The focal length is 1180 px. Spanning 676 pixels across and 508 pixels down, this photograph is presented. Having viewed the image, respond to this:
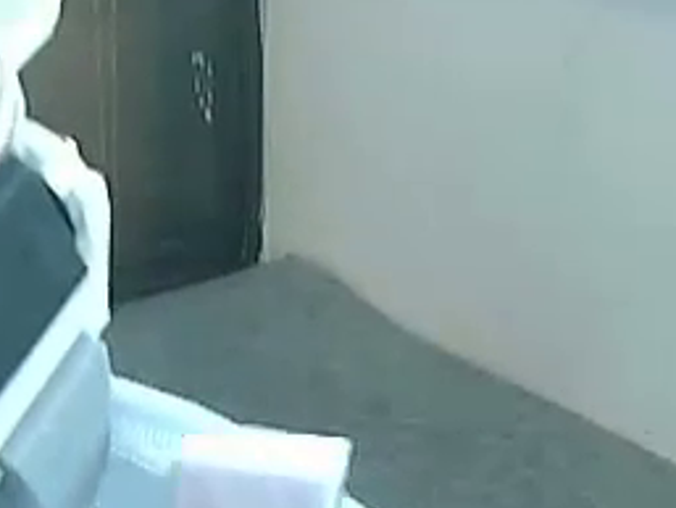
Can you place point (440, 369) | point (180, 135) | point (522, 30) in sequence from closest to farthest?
1. point (522, 30)
2. point (440, 369)
3. point (180, 135)

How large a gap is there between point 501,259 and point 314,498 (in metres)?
0.55

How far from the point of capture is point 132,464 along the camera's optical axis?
18.7 cm

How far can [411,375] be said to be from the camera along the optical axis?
671 mm

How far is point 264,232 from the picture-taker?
83.0cm

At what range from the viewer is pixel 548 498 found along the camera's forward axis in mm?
550

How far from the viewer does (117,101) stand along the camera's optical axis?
29.58 inches

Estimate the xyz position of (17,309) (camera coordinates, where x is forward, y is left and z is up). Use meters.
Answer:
(0.161, 0.044, -0.008)

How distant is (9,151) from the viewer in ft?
0.52

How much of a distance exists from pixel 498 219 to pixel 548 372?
87 mm

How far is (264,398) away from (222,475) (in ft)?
1.75

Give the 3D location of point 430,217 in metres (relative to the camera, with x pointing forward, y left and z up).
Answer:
(0.691, -0.053, 0.021)

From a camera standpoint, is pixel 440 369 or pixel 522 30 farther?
pixel 440 369

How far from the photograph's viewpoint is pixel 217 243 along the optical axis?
2.677 ft

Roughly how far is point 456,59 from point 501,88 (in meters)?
0.04

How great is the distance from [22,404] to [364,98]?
1.850 feet

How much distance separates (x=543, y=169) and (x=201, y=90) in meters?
0.26

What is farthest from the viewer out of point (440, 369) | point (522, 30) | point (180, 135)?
point (180, 135)

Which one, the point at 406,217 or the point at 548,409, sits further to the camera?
the point at 406,217

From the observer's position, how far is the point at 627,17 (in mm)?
556

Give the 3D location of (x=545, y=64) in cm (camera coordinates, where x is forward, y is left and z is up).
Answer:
(60.0, -10.2, 9.3)

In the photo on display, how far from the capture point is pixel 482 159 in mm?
649

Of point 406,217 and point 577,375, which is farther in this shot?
point 406,217
